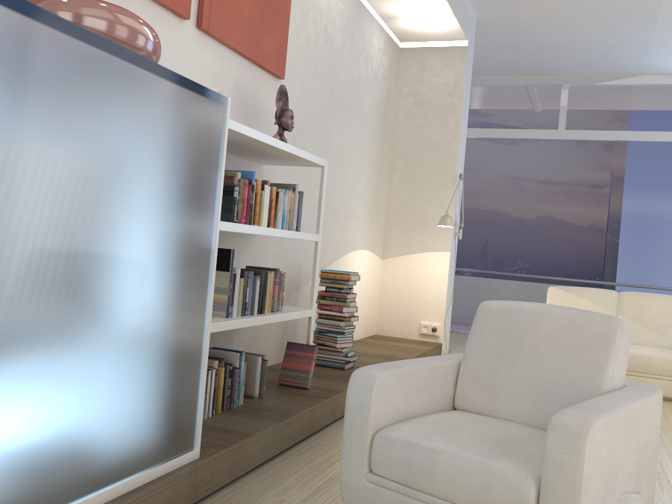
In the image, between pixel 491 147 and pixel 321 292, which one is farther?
pixel 491 147

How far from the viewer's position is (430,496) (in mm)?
2234

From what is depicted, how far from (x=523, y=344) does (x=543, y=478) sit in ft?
2.55

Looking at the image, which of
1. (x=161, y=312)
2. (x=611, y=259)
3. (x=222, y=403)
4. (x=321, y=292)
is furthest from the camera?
(x=611, y=259)

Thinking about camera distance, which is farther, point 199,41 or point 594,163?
point 594,163

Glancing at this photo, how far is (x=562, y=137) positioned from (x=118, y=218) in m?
7.79

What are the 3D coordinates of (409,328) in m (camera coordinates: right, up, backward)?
(0.75, -0.78, -6.78)

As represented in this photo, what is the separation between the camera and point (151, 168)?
84.6 inches

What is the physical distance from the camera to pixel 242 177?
3400 millimetres

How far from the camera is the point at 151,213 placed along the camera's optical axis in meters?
2.17

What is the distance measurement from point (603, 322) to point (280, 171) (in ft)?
8.45

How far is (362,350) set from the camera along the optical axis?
5.70 m

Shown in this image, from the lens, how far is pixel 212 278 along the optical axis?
255 centimetres

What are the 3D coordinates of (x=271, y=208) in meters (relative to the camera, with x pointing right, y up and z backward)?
(-0.35, 0.24, -3.60)

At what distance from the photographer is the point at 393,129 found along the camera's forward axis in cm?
690

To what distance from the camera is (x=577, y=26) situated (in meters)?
6.91

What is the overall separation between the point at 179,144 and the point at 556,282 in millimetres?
13598

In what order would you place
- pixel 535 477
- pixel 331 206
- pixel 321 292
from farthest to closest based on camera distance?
pixel 331 206 > pixel 321 292 > pixel 535 477

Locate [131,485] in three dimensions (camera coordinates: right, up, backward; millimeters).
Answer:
(-670, -767, -2193)

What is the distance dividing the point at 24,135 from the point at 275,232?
1.91 meters

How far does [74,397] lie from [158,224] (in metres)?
0.61

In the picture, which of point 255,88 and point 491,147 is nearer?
point 255,88

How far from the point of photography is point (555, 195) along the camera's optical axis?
14617 mm
